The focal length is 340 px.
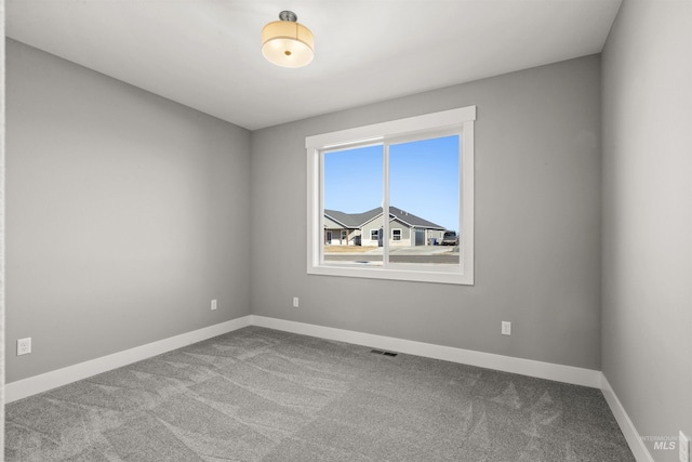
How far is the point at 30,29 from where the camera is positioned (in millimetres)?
2352

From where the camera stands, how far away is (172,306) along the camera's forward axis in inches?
141

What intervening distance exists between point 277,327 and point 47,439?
246cm

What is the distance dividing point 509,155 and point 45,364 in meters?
4.07

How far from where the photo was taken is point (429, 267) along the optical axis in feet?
11.5

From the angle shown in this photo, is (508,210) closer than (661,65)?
No

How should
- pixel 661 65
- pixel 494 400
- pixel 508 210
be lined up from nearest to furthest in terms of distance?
1. pixel 661 65
2. pixel 494 400
3. pixel 508 210

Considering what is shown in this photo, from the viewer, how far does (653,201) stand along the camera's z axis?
1634 mm

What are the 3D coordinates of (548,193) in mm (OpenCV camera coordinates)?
(1664, -311, 2811)

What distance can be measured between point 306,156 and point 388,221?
1.29m

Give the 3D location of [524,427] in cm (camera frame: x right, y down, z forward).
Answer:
(110, 121, 211)

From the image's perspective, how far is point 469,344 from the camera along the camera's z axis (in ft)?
10.3

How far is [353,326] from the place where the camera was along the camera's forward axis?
3.77 metres

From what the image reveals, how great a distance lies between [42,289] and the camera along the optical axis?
8.50ft

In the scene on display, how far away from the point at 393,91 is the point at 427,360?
8.57 ft

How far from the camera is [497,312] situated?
9.91ft

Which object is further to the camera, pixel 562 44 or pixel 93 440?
pixel 562 44

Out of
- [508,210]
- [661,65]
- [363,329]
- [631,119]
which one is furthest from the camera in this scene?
[363,329]

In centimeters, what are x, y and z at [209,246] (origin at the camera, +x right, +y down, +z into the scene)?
(-159, 18, 399)

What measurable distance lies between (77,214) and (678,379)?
12.7 ft

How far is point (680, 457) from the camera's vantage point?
4.29 ft

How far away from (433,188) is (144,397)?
304 centimetres

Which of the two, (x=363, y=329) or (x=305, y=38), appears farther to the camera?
(x=363, y=329)
